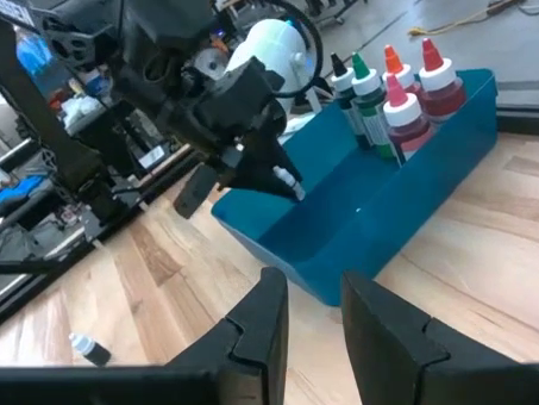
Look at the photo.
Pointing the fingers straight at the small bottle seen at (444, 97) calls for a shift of thirteen centimetres right and four centimetres up.
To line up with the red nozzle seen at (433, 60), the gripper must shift right.
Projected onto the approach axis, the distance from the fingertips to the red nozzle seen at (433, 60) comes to twenty-five centimetres.
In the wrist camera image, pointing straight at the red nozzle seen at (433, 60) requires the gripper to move up.
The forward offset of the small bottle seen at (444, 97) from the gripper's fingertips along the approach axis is twenty-four centimetres.
